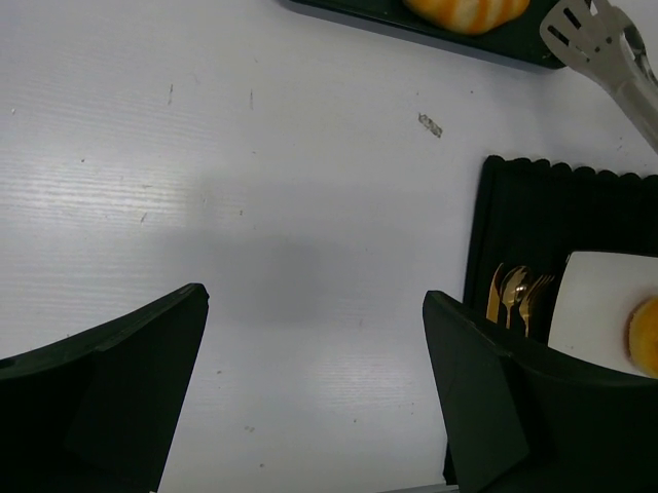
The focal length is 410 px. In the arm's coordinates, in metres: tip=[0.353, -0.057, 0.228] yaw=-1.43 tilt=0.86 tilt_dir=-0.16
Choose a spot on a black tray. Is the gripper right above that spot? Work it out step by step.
Black tray: pixel (515, 40)
Spot straight below the gripper: (243, 252)
Offset right in the picture ≈ 0.277 m
Offset up in the picture ≈ 0.216 m
Picture right, in the arm's axes = (cos(yaw), sin(yaw)) = (cos(-1.43), sin(-1.43)) = (0.140, -0.990)
Picture up, in the arm's axes = (-sin(yaw), cos(yaw)) = (0.990, 0.140)
Move = offset right × picture right + offset up × picture up = 0.277 × (0.140, -0.990) + 0.216 × (0.990, 0.140) = (0.253, -0.244) m
New position = tip + move = (0.353, -0.057) + (0.253, -0.244) = (0.606, -0.301) m
Distance to move = √(0.253² + (-0.244)²) = 0.351 m
Lined up (within 0.02 m)? 0.351 ≥ 0.02, so no
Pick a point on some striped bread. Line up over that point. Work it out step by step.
Striped bread: pixel (471, 17)
Spot straight below the gripper: (243, 252)
Offset right in the picture ≈ 0.201 m
Offset up in the picture ≈ 0.214 m
Picture right, in the arm's axes = (cos(yaw), sin(yaw)) = (cos(-1.43), sin(-1.43)) = (0.140, -0.990)
Picture up, in the arm's axes = (-sin(yaw), cos(yaw)) = (0.990, 0.140)
Move = offset right × picture right + offset up × picture up = 0.201 × (0.140, -0.990) + 0.214 × (0.990, 0.140) = (0.240, -0.169) m
New position = tip + move = (0.353, -0.057) + (0.240, -0.169) = (0.593, -0.226) m
Distance to move = √(0.240² + (-0.169)²) = 0.294 m
Lined up already (within 0.02 m)? 0.294 ≥ 0.02, so no
